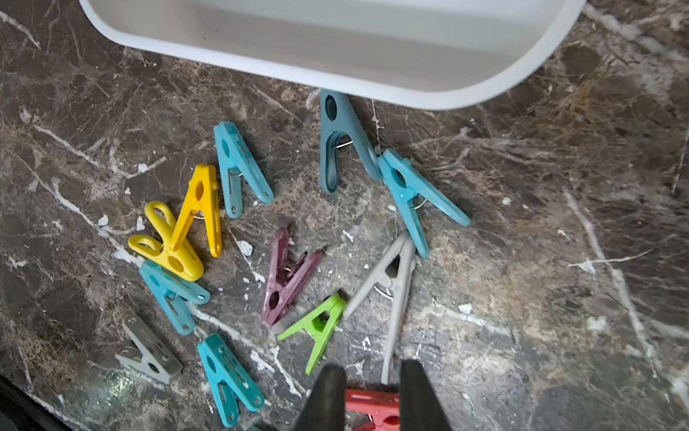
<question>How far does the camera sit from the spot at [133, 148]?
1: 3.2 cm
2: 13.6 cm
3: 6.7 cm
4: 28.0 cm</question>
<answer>4</answer>
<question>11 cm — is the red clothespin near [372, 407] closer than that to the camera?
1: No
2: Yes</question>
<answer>1</answer>
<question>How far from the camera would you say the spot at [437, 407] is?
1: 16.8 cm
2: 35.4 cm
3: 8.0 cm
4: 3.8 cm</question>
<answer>3</answer>
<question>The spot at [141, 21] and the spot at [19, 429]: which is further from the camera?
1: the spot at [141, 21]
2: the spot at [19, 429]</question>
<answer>2</answer>
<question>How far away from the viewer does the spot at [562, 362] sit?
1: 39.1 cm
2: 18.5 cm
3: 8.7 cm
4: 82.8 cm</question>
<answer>2</answer>
